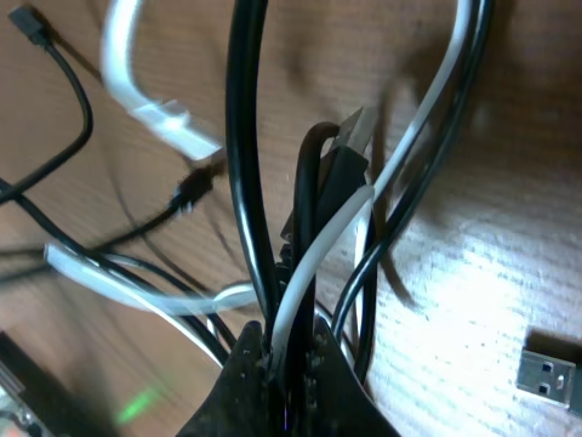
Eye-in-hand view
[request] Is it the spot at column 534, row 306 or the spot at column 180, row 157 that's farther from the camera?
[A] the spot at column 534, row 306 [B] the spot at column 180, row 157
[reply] B
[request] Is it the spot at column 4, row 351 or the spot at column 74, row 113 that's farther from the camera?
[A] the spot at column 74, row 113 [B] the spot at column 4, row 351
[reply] B
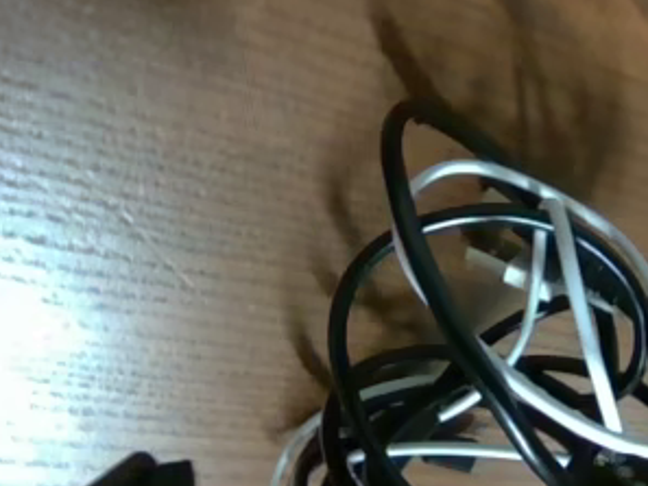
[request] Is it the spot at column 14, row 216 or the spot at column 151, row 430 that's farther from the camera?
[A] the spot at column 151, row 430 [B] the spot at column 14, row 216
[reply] A
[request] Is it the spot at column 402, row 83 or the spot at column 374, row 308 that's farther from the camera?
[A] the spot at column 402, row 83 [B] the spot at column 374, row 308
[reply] B
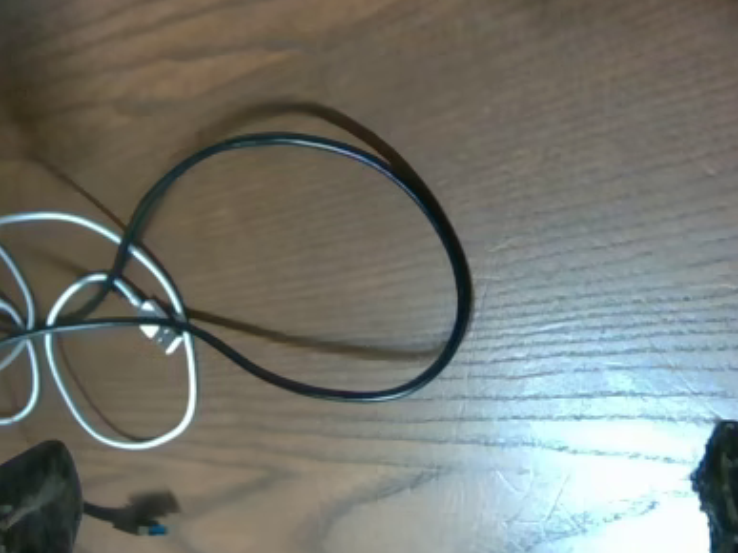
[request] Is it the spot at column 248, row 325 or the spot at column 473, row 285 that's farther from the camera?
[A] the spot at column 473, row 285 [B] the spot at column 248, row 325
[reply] B
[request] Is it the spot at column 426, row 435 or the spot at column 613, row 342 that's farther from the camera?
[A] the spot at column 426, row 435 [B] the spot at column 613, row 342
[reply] A
